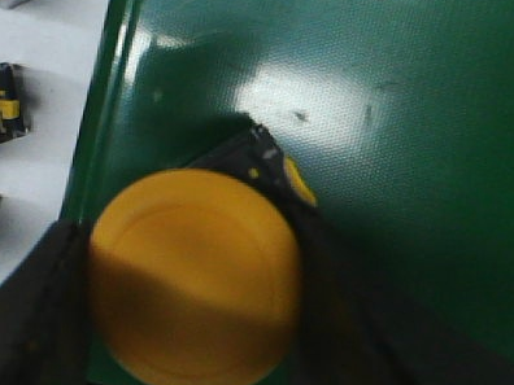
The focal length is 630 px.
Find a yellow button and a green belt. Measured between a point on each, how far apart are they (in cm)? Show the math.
Yellow button: at (194, 283), depth ≈ 10.5 cm
Green belt: at (419, 95), depth ≈ 17.9 cm
Offset across the image ≈ 7.2 cm
Depth offset = 17.9 − 10.5 = 7.4 cm
Straight-line distance = √(offset across the image² + depth offset²) = √(7.2² + 7.4²) = 10.3 cm
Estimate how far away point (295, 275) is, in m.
0.11
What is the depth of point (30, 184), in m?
0.26
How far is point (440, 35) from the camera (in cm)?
17.8
